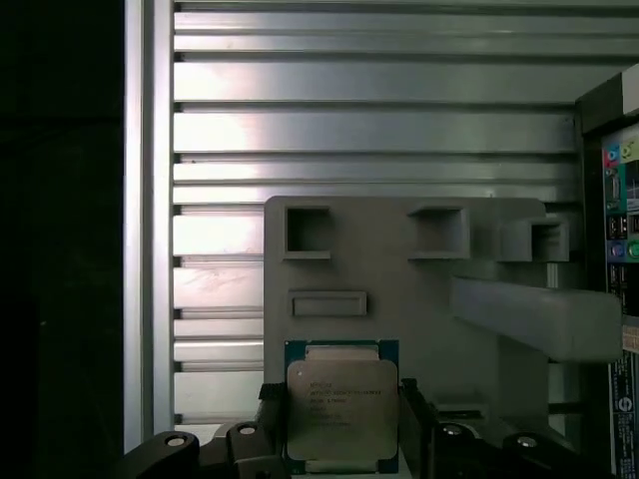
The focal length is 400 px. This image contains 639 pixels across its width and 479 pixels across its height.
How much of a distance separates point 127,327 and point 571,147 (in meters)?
0.376

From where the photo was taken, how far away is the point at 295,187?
308mm

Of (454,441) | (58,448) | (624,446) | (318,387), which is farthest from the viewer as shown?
(58,448)

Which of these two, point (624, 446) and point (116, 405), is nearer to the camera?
point (624, 446)

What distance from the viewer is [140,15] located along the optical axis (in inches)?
12.05

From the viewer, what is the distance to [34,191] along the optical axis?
1.113m

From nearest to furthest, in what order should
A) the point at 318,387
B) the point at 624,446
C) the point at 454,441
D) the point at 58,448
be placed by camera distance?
the point at 454,441 → the point at 318,387 → the point at 624,446 → the point at 58,448

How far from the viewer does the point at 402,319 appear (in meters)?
0.300

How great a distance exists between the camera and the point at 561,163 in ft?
1.035

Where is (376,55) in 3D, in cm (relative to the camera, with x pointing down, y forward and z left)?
(-14.9, 31.2, -4.7)

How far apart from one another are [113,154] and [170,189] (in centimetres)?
96.9

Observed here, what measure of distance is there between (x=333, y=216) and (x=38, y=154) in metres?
1.169

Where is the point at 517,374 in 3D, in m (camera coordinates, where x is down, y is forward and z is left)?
(0.101, 0.302, -0.154)

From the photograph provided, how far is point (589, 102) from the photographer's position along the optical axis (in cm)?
29.0

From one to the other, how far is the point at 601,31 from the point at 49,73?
52.00 inches

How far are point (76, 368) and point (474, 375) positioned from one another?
116.9cm

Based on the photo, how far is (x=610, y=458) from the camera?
0.295 metres

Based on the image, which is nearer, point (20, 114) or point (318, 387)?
point (318, 387)

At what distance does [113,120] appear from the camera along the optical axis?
112.6 centimetres

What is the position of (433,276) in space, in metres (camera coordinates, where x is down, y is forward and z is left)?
(0.025, 0.302, -0.089)

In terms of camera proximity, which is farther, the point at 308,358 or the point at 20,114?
the point at 20,114

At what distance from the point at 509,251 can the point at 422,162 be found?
9.4cm

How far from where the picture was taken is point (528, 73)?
1.034 ft
